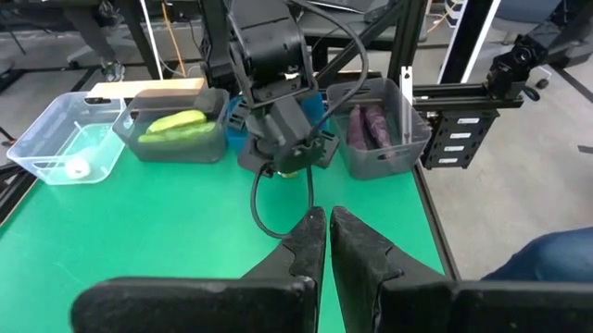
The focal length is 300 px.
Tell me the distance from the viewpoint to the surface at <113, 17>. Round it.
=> 205 centimetres
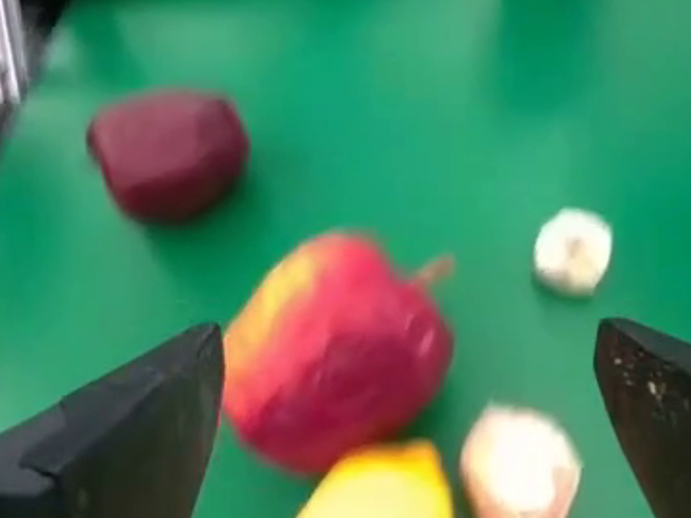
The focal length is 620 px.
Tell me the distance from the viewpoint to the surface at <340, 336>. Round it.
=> 20 centimetres
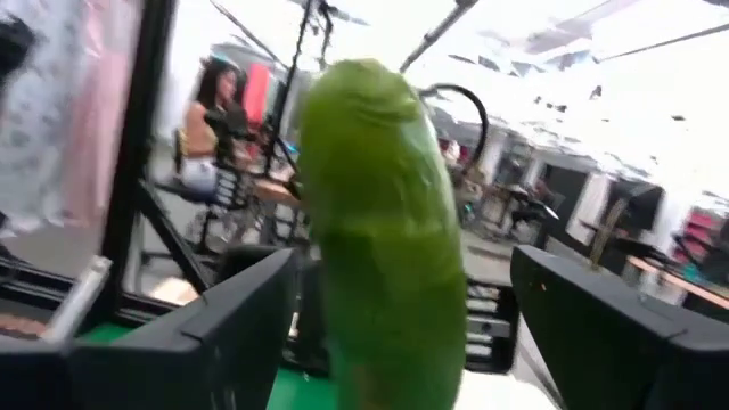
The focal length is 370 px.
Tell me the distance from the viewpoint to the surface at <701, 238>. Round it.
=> 328 centimetres
